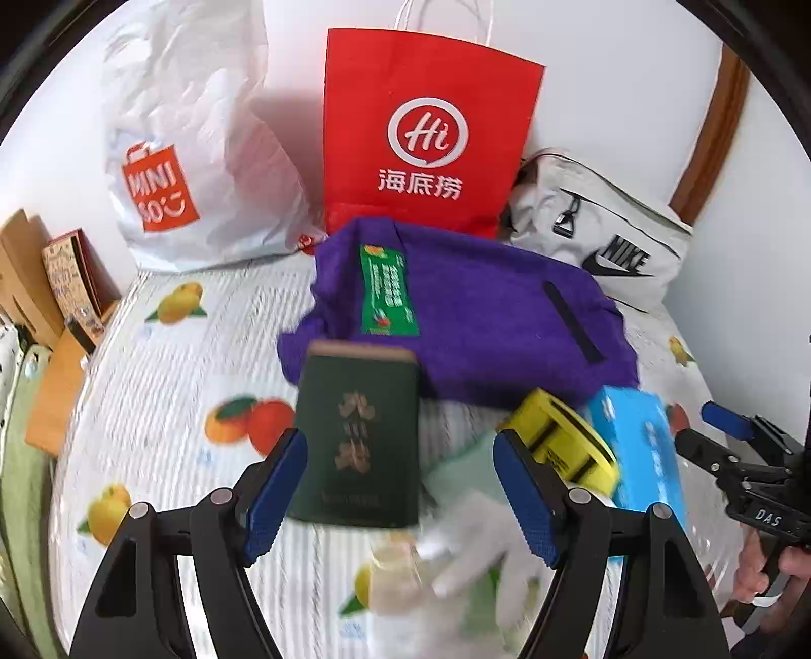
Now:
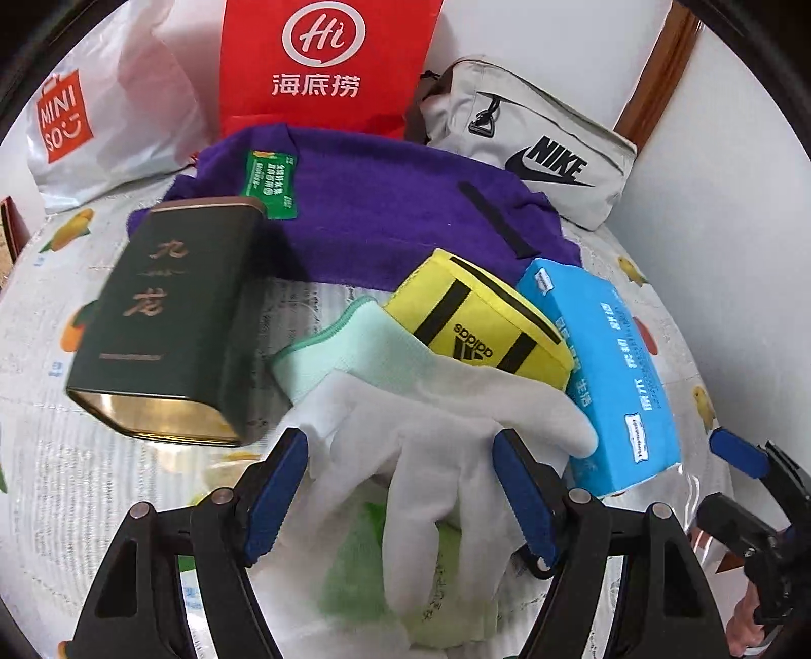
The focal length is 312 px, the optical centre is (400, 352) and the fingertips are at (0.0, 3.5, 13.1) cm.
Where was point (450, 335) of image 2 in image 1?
[541, 454]
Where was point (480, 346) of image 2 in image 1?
[561, 462]
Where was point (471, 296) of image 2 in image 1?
[559, 431]
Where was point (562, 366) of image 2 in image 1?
[612, 480]
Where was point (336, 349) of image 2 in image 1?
[471, 472]
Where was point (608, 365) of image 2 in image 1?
[642, 475]
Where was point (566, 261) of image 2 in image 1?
[626, 377]
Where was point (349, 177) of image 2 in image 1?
[454, 283]
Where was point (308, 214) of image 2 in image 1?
[429, 330]
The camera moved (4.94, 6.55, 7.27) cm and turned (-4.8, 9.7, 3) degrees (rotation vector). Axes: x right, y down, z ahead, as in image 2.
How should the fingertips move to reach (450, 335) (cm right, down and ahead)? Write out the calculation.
Match in image 1: (541, 454)
Lens distortion: too large to triangulate
Depth by eye ≈ 16.5 cm
Right of the camera = (x - centre x) · depth / focal length = (450 - 400) · 16.5 / 312 = 2.6 cm
Down from the camera = (y - centre y) · depth / focal length = (335 - 352) · 16.5 / 312 = -0.9 cm
Offset = (right, down, depth) - fingertips = (2.6, -0.9, 16.5) - (0.0, 3.5, 13.1) = (2.6, -4.4, 3.4) cm
Between the fingers? no
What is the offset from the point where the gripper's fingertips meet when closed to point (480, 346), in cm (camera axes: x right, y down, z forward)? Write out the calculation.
Match in image 1: (561, 462)
Lens distortion: too large to triangulate
Depth by eye ≈ 16.3 cm
Right of the camera = (x - centre x) · depth / focal length = (480 - 400) · 16.3 / 312 = 4.2 cm
Down from the camera = (y - centre y) · depth / focal length = (346 - 352) · 16.3 / 312 = -0.3 cm
Offset = (right, down, depth) - fingertips = (4.2, -0.3, 16.3) - (0.0, 3.5, 13.1) = (4.2, -3.8, 3.2) cm
Between the fingers? no
